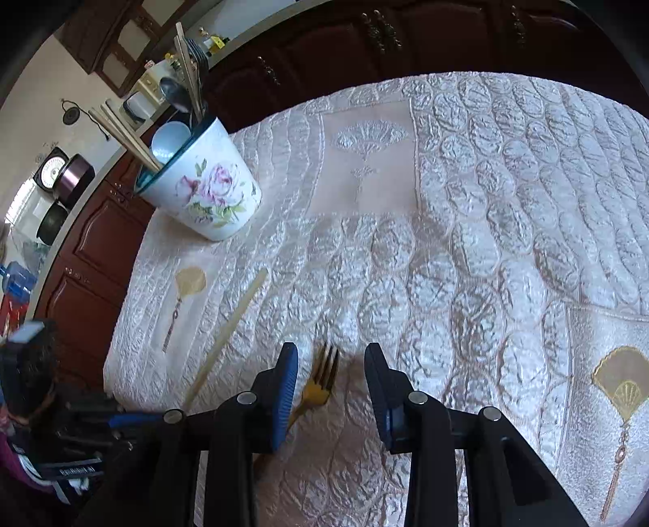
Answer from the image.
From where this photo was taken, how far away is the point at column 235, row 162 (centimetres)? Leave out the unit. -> 22.9
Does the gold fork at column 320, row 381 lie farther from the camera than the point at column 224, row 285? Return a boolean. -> False
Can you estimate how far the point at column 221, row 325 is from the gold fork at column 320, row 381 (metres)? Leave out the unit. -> 0.107
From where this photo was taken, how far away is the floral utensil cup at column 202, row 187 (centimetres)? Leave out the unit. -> 20.6
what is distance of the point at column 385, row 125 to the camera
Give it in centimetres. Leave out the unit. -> 20.0
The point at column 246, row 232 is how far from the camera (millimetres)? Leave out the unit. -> 252
